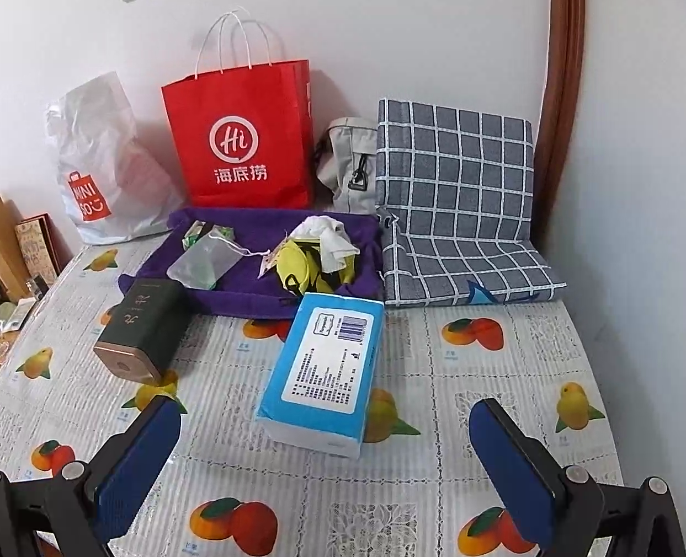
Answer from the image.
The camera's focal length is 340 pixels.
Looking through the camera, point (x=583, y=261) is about 542 millimetres away.
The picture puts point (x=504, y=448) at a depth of 81 millimetres.
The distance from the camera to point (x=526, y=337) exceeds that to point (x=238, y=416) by 75 millimetres.
